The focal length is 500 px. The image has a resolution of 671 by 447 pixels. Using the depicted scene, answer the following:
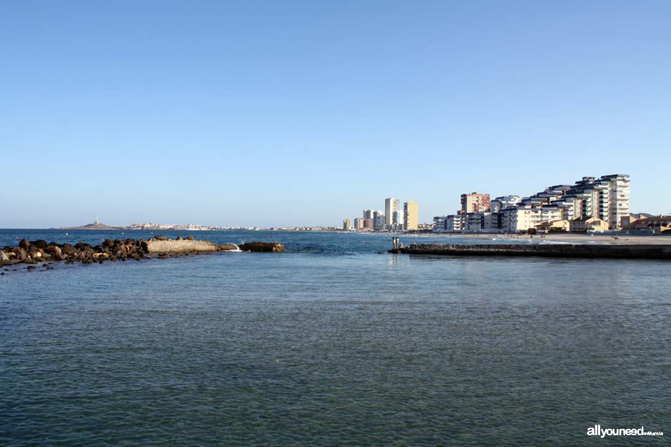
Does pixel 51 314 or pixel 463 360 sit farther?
pixel 51 314

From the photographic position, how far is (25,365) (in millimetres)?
11742

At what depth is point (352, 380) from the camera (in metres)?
10.5

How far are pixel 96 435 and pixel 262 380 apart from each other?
3490mm

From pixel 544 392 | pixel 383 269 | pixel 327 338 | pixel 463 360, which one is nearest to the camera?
pixel 544 392

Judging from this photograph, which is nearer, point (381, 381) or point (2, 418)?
point (2, 418)

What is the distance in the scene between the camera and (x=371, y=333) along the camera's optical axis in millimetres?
15289

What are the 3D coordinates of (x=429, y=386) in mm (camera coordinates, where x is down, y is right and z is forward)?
(3338, 1927, 10133)

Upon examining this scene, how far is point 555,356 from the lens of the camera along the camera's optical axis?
1242 centimetres

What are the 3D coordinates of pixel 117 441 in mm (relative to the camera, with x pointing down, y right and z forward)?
(3395, -3395, 7719)

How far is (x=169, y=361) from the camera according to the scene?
1212cm

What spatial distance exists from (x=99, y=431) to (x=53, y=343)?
725 cm

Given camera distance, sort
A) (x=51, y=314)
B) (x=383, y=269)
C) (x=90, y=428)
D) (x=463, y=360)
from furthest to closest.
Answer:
(x=383, y=269) → (x=51, y=314) → (x=463, y=360) → (x=90, y=428)

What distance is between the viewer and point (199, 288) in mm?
27719

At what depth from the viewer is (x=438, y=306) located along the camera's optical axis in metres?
21.0

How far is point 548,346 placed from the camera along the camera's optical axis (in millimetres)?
13578

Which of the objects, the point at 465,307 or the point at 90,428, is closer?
the point at 90,428

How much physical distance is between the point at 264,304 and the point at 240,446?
14157mm

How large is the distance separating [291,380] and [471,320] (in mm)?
8918

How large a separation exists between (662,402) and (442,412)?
166 inches

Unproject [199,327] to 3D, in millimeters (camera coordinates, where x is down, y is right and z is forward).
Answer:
(3409, -4447, 16219)

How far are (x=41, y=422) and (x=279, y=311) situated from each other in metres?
11.3

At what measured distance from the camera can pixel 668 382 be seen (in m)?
10.3
